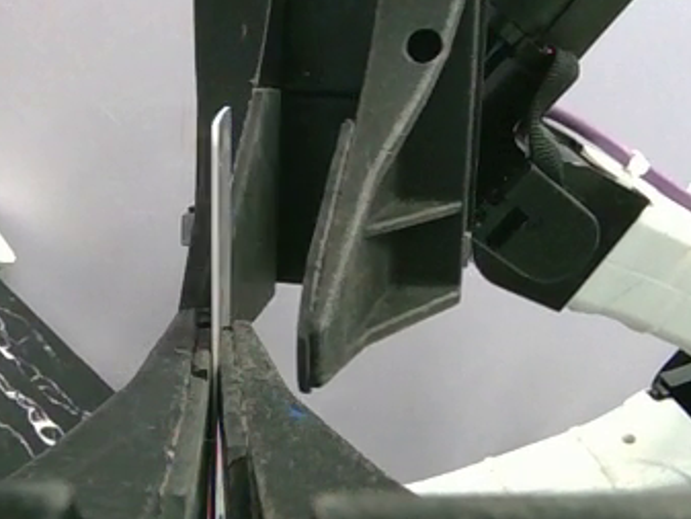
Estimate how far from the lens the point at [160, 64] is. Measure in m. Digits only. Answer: 0.683
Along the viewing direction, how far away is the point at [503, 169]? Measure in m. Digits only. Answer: 0.341
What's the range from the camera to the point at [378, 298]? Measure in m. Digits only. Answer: 0.210
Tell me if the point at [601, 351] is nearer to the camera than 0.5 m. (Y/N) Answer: N
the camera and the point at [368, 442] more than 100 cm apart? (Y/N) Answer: N
